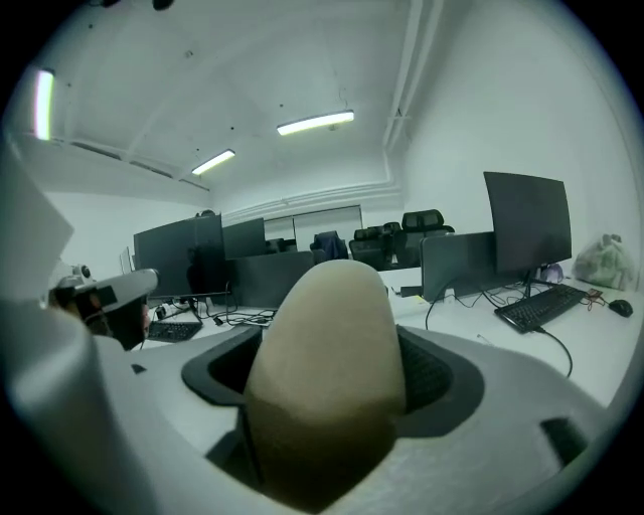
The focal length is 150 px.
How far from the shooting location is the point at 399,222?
3.100 metres

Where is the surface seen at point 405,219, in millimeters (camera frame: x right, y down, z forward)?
(695, -294, 1182)

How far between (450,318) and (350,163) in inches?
138.17

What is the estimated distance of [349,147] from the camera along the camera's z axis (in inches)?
117.21

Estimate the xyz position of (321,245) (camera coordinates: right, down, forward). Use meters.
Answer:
(-0.021, -0.111, 1.976)

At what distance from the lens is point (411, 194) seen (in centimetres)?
253.5

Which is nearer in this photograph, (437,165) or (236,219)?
(437,165)

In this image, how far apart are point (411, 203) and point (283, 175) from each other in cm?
296.6

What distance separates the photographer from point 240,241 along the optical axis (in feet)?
2.811

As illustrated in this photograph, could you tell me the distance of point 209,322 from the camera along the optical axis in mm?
535

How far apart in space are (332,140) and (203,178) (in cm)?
382.6

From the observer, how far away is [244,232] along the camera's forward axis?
2.784 feet

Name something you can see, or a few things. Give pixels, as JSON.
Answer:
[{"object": "glasses case", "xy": [324, 372]}]

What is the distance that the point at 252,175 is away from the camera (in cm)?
359.5

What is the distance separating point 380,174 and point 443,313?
3343 millimetres

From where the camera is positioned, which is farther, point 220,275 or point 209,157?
point 209,157

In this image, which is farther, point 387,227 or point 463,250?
point 387,227

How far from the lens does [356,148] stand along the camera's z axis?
2.947 metres
